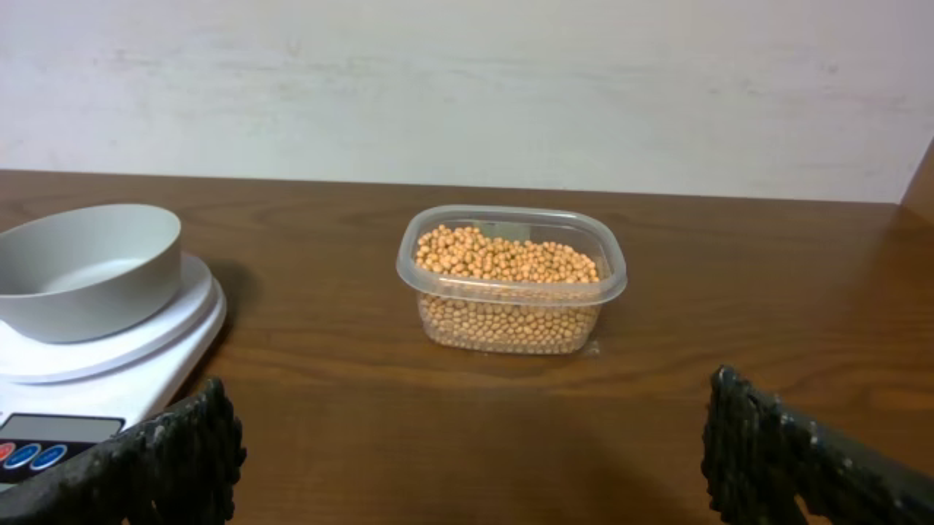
Which way in the image, up or down, should the robot move the scale at (89, 387) to put it at the smooth pale bowl at (92, 257)?
=> Up
Should the gripper translate right or left in the image frame to increase separation from the scale at (89, 387)?
=> Right
Is the smooth pale bowl at (92, 257) to the left of the robot's fingers? (Y/N)
=> Y
